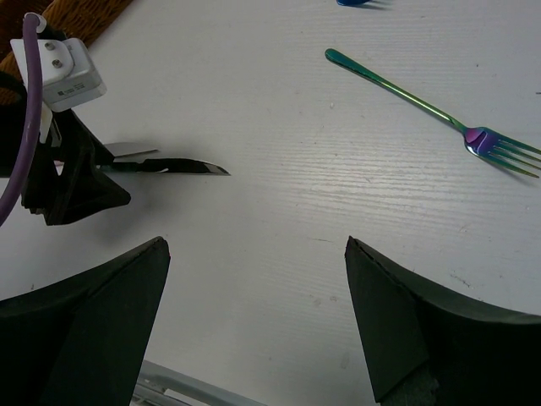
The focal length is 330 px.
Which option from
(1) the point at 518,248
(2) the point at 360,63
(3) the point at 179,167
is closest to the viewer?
(1) the point at 518,248

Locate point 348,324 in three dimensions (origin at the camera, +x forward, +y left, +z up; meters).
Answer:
(0.284, -0.067, -0.100)

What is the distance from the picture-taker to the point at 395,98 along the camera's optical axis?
298 millimetres

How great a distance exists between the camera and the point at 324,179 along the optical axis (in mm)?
310

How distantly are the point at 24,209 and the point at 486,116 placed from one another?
55.3 centimetres

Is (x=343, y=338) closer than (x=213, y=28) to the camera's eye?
Yes

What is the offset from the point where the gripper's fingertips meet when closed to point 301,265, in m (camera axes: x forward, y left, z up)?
(0.156, -0.034, -0.036)

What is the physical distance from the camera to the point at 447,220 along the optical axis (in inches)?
10.59

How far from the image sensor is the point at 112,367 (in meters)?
0.096

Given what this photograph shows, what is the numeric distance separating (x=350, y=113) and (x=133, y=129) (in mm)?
258

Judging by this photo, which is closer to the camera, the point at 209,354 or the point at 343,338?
the point at 343,338

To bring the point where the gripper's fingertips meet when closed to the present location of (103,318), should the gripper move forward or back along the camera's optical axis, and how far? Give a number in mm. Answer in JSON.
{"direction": "back", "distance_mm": 58}

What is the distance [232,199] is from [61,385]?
0.271m

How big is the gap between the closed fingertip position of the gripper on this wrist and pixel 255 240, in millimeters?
176

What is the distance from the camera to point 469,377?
61 millimetres

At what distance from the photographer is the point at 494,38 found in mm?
277

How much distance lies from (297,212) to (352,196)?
54 mm

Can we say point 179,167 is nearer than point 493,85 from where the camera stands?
No

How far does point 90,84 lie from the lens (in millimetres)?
238

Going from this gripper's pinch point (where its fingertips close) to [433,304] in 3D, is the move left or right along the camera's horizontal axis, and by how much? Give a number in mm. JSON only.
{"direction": "right", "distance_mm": 44}

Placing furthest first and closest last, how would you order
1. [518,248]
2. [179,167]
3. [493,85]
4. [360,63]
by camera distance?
[179,167]
[360,63]
[493,85]
[518,248]

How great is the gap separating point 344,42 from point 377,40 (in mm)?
31

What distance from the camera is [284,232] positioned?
0.316 meters

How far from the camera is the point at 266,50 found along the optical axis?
1.156 ft

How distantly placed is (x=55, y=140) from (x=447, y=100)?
13.02 inches

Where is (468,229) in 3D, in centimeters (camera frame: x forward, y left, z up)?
(26.3, -15.8, -1.7)

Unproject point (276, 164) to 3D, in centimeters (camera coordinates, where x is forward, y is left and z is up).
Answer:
(32.9, -0.6, 4.3)
